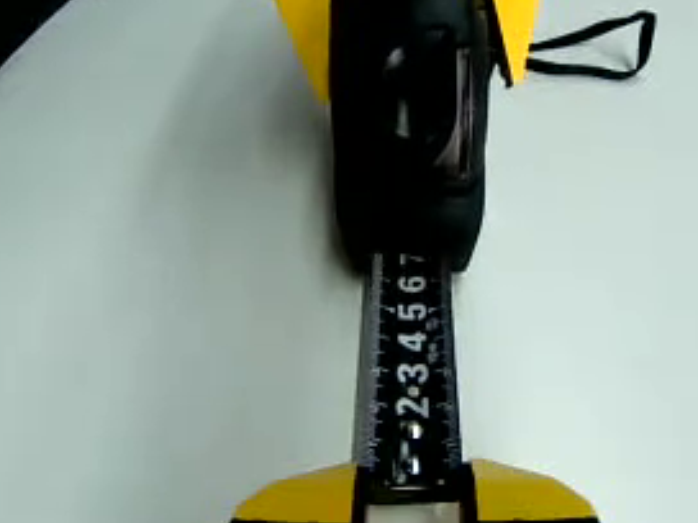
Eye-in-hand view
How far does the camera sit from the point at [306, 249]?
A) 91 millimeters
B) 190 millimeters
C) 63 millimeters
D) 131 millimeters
B) 190 millimeters
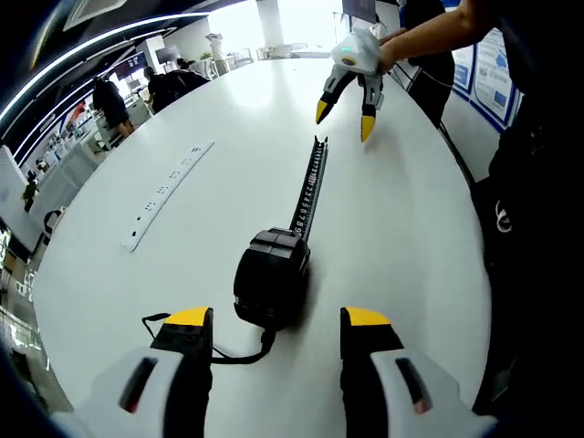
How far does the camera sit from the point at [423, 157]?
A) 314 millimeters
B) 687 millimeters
A) 314 millimeters
